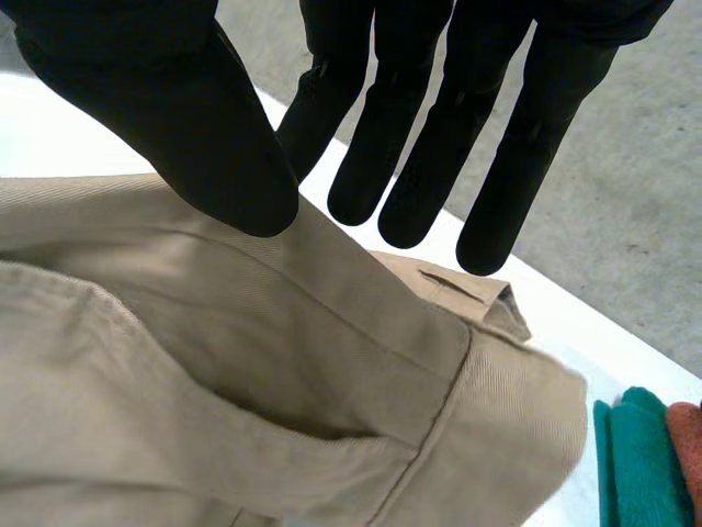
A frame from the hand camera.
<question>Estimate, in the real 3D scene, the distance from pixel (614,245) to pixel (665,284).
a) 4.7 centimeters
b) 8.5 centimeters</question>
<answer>b</answer>
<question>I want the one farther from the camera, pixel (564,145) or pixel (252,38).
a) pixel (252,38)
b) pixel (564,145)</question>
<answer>a</answer>
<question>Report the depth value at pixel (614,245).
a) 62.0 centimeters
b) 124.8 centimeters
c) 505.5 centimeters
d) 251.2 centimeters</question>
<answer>a</answer>
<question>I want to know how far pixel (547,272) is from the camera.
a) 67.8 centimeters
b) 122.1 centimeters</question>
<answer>a</answer>
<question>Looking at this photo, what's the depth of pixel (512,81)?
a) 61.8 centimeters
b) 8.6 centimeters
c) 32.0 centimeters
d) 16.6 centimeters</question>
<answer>a</answer>
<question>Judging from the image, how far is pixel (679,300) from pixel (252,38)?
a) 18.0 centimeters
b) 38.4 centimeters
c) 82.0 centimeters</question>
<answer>c</answer>
